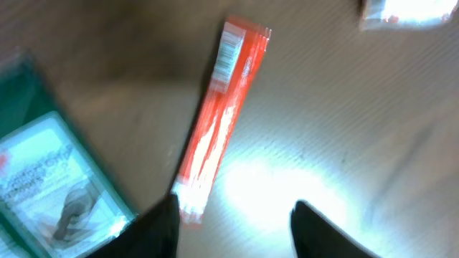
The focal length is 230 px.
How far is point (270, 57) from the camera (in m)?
0.17
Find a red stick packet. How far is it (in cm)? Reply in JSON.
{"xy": [244, 40], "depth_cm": 16.1}
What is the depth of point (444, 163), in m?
0.21
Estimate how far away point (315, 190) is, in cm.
20.4
